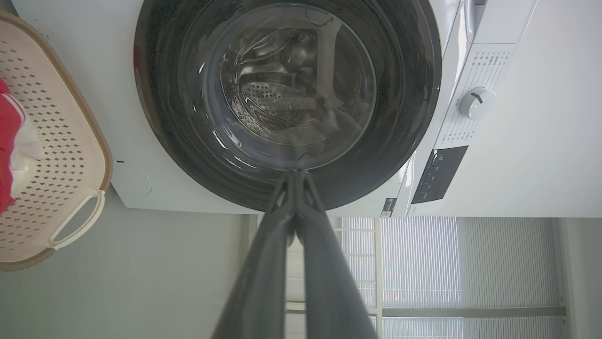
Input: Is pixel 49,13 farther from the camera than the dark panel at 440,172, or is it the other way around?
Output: dark panel at 440,172
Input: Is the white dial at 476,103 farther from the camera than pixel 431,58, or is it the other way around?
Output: white dial at 476,103
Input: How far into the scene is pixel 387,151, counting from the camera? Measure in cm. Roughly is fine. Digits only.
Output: 43
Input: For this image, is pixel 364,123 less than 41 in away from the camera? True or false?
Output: true
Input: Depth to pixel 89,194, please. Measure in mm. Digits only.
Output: 395
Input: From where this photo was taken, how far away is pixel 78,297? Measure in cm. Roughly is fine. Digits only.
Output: 51
